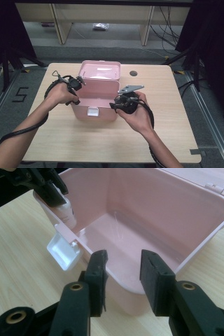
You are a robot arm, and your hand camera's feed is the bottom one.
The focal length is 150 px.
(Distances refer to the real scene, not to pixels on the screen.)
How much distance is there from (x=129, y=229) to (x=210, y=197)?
0.540 ft

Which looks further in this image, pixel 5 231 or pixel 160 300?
pixel 5 231

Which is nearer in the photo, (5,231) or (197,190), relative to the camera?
(197,190)

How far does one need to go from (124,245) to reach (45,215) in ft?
0.69

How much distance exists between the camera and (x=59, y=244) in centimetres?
18.4

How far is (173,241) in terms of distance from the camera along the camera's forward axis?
0.907 feet

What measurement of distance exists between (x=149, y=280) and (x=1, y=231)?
1.289ft

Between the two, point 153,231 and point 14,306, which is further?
point 153,231

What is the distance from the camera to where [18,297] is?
10.27 inches

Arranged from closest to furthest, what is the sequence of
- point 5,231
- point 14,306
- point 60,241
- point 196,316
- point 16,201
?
point 196,316, point 60,241, point 14,306, point 5,231, point 16,201

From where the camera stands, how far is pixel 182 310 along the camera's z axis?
0.198 ft

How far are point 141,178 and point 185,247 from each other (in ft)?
0.45

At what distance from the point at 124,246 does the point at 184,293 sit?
237 millimetres

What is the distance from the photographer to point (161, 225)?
276mm

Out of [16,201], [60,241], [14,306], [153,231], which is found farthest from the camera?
[16,201]

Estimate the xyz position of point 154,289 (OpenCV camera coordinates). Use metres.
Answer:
(0.021, 0.019, 0.077)

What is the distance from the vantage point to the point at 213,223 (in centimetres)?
19.0

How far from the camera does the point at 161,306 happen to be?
76 millimetres

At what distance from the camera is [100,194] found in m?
0.31

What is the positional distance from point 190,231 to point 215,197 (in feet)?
0.22

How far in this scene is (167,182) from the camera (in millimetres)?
213

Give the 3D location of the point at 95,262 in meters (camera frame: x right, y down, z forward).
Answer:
(-0.009, 0.006, 0.086)

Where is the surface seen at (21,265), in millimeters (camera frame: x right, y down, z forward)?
(-179, 27, 296)
